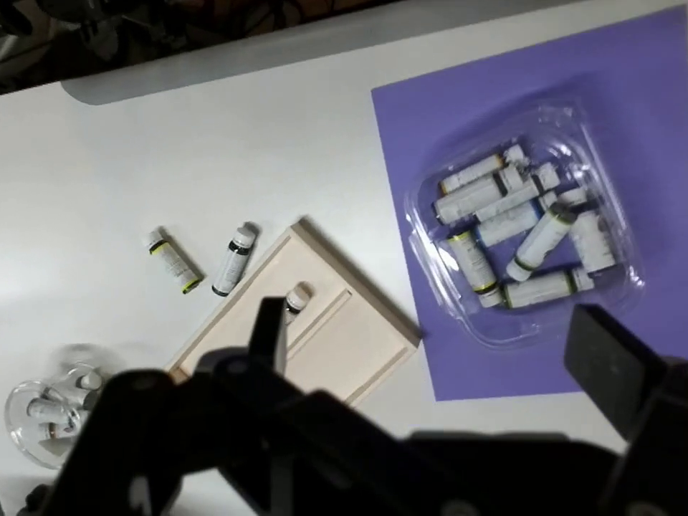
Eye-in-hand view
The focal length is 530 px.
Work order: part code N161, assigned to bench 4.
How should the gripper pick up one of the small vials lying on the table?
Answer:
Grip it gently around its sides
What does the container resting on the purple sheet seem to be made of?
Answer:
It seems to be made of clear plastic.
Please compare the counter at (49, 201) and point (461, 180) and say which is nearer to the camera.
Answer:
Point (461, 180).
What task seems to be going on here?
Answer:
Sorting small vials into containers
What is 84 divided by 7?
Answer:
84 divided by 7 is 12.
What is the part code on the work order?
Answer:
N161
